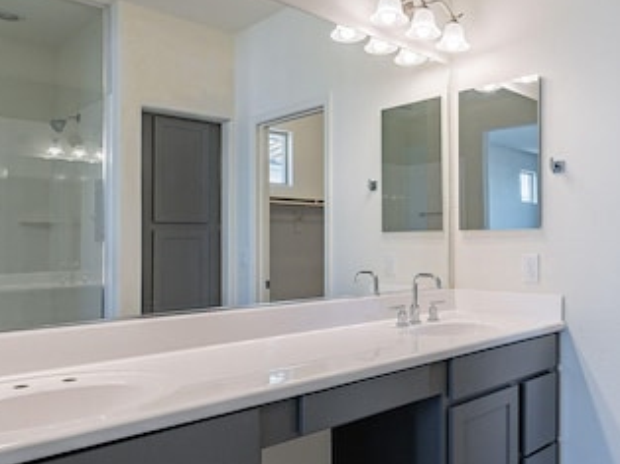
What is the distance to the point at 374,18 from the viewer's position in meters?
2.25

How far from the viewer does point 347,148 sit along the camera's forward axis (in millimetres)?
2243

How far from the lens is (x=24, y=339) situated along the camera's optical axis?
1.43m

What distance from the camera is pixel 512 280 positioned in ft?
7.64

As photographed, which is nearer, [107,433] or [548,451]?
[107,433]

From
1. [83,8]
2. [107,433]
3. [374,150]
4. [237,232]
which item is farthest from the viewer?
[374,150]

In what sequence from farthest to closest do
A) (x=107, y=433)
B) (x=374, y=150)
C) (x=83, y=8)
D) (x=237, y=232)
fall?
(x=374, y=150), (x=237, y=232), (x=83, y=8), (x=107, y=433)

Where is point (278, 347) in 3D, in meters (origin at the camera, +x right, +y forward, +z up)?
(-0.09, 1.76, -0.35)

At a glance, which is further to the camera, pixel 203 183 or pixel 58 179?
pixel 203 183

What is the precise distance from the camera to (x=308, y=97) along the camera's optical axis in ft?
6.90

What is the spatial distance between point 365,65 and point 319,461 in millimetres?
1512

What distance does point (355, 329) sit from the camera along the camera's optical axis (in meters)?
2.09

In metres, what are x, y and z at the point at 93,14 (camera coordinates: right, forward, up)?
(-0.56, 1.59, 0.58)

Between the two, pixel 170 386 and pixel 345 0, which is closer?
pixel 170 386

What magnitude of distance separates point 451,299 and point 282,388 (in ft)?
4.65

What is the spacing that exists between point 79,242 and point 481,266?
1.62m

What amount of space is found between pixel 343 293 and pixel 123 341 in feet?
2.92

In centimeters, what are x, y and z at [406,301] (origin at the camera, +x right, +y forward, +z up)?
(41, 237, -29)

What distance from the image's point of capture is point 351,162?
2.26m

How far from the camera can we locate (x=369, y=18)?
2249 mm

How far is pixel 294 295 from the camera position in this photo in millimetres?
2036

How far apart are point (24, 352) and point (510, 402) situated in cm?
147

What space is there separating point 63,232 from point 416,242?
4.71 feet
